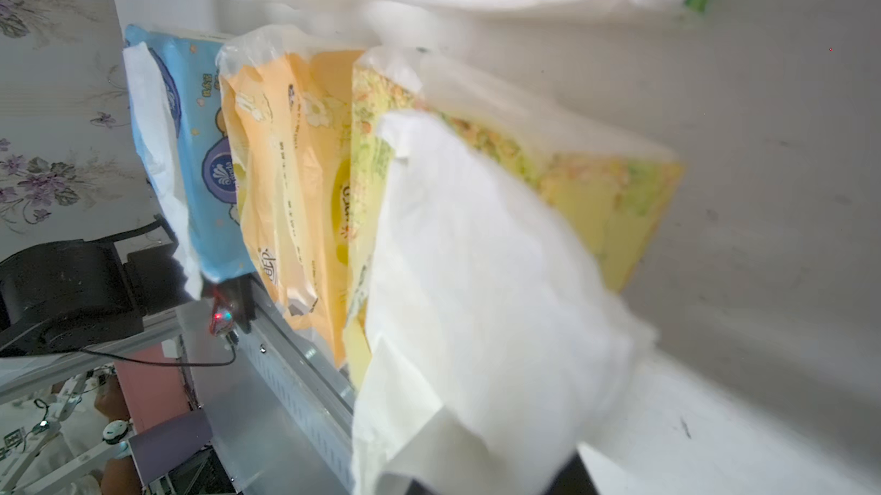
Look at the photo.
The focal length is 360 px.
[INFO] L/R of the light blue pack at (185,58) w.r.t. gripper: left
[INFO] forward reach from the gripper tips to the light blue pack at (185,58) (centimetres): 13.3
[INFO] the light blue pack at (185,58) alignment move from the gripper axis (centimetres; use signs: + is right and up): -15.8, 7.1
